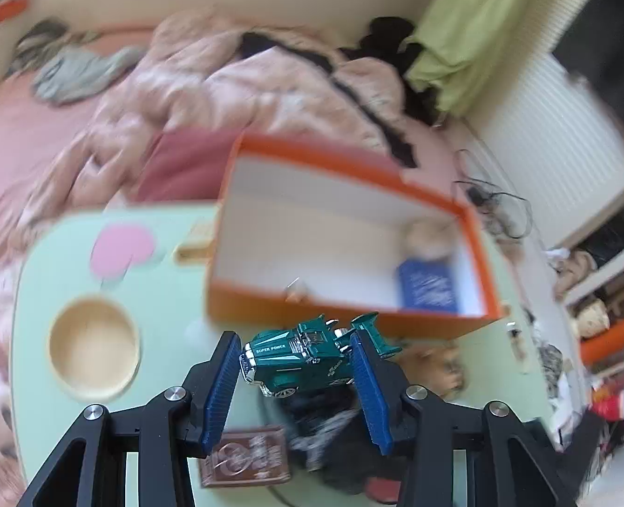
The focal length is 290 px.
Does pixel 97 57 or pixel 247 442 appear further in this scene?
pixel 97 57

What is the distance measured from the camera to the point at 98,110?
0.374 m

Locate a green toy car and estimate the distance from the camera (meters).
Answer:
[302,361], 0.114 meters

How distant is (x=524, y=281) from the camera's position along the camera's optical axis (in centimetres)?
69.3

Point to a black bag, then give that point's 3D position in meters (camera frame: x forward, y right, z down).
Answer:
[332,433], at (0.144, 0.013, 0.105)

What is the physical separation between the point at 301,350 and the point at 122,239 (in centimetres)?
17.7

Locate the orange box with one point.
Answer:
(342,312)

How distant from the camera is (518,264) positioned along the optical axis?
2.358 ft

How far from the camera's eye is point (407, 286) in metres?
0.254

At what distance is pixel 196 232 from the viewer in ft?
0.735

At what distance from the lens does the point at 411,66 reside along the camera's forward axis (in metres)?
0.824

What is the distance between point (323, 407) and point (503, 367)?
0.243 meters

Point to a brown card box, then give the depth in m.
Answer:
(246, 458), 0.133 m

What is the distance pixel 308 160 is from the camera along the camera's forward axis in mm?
222

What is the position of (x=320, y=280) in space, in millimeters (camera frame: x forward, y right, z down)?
(237, 7, 22)

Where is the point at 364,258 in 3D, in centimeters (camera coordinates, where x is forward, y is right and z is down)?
(26.5, 4.9, 0.5)

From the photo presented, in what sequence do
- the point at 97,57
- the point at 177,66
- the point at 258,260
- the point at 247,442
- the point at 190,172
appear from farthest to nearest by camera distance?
the point at 97,57 > the point at 177,66 > the point at 190,172 > the point at 258,260 > the point at 247,442

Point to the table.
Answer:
[44,274]

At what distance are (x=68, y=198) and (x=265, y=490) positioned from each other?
1.614 ft

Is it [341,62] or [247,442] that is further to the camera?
[341,62]

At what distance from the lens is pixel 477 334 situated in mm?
274

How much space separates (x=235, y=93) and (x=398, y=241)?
1.167 feet
